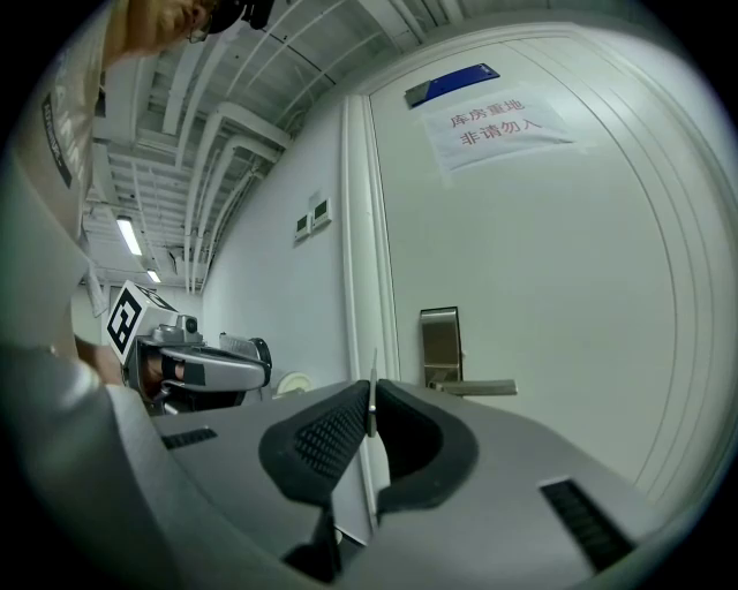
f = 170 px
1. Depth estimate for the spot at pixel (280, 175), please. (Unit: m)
0.838 m
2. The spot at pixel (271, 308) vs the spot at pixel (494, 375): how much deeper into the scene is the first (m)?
0.472 m
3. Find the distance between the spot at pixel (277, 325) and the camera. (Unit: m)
0.673 m
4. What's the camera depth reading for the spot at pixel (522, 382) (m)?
0.214 m
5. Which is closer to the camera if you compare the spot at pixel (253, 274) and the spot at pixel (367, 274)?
the spot at pixel (367, 274)
